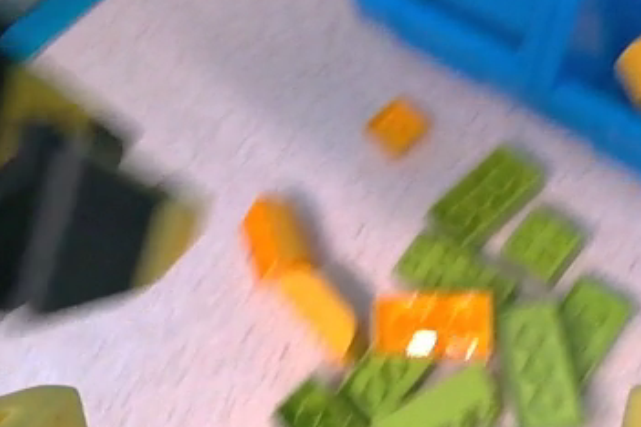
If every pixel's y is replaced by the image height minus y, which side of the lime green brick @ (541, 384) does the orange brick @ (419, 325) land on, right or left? Left
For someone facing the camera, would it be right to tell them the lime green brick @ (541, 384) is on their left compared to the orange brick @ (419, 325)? Yes
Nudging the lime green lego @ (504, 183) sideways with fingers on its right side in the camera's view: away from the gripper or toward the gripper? Toward the gripper
